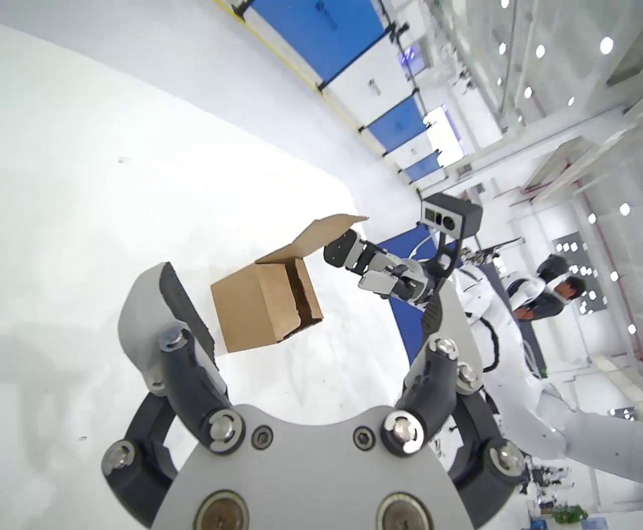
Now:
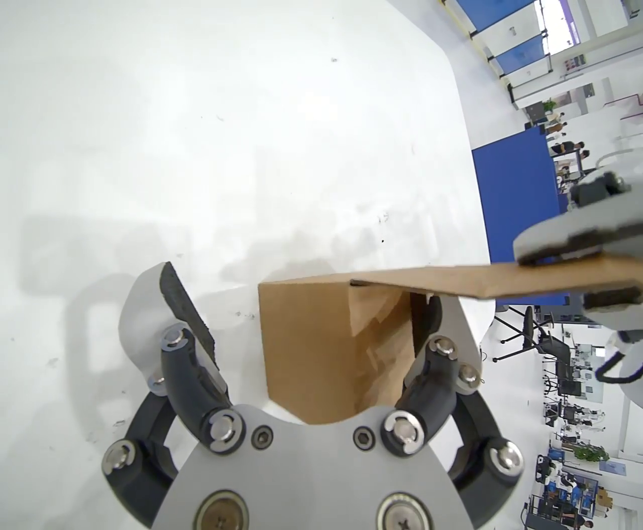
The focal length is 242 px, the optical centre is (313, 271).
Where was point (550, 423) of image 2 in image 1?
[524, 491]
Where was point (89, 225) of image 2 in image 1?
[83, 307]
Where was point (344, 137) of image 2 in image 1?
[259, 246]
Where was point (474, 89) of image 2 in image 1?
[389, 193]
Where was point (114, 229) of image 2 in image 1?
[98, 309]
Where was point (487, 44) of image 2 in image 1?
[396, 161]
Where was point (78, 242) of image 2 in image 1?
[75, 316]
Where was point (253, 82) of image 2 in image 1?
[196, 219]
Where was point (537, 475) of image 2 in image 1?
out of view
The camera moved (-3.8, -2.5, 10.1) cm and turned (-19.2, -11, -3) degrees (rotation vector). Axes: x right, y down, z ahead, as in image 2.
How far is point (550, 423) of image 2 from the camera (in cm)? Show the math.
Match in image 1: (524, 491)
Lens distortion: too large to triangulate
Depth by eye ≈ 496.7 cm
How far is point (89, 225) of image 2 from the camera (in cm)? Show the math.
Match in image 1: (83, 307)
Lens distortion: too large to triangulate
Depth by eye ≈ 10.7 cm
